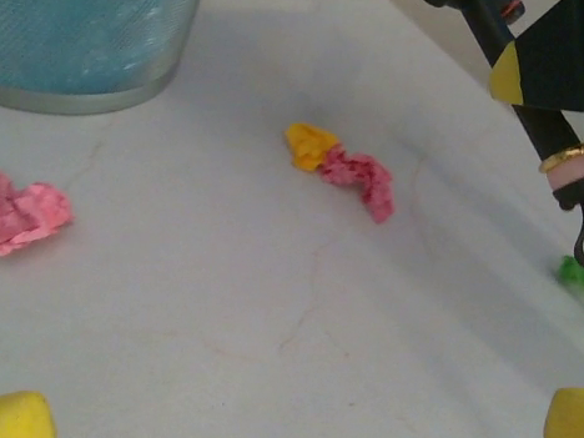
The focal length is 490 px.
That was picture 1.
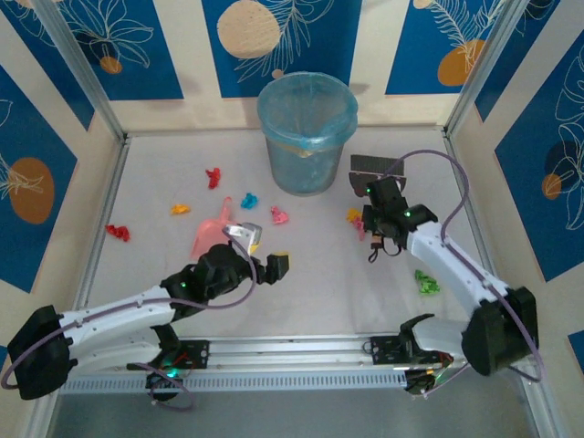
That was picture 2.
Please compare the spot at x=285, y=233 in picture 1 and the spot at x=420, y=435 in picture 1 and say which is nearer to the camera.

The spot at x=420, y=435 in picture 1

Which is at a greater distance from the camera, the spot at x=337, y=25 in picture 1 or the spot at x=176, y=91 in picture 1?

The spot at x=337, y=25 in picture 1

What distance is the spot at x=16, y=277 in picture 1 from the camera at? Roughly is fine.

Roughly 253 millimeters

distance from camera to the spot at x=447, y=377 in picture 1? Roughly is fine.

Roughly 319 millimeters

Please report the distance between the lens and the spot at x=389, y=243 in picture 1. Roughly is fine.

Roughly 382 millimeters

